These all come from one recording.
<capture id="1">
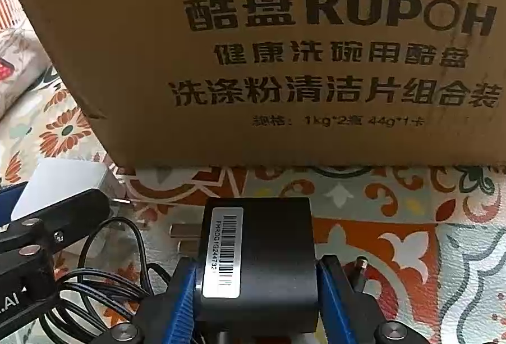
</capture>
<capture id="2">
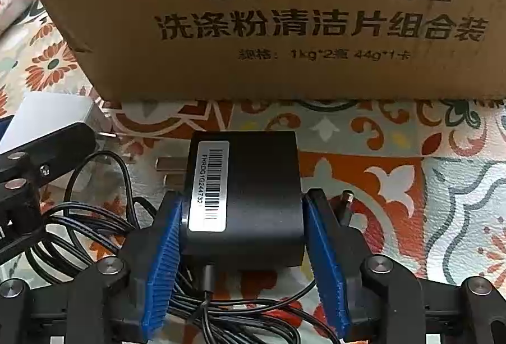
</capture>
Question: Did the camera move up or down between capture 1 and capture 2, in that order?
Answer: down

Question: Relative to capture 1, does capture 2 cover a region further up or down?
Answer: down

